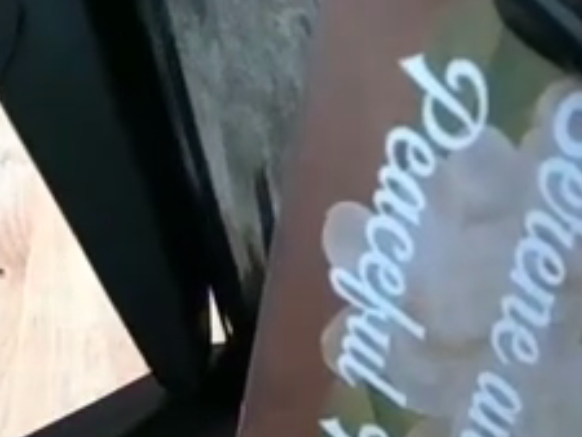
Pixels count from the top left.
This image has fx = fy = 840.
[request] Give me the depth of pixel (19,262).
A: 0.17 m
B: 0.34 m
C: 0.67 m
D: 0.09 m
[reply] B
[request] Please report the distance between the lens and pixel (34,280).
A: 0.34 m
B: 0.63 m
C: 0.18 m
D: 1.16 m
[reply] A
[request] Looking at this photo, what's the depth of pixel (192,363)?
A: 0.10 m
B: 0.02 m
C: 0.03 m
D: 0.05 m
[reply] A
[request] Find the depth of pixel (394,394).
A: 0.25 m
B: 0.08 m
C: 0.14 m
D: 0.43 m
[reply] B
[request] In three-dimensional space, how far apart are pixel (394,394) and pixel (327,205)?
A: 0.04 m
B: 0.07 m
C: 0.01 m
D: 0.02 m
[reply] D
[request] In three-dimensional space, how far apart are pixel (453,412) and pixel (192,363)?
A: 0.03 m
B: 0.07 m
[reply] A
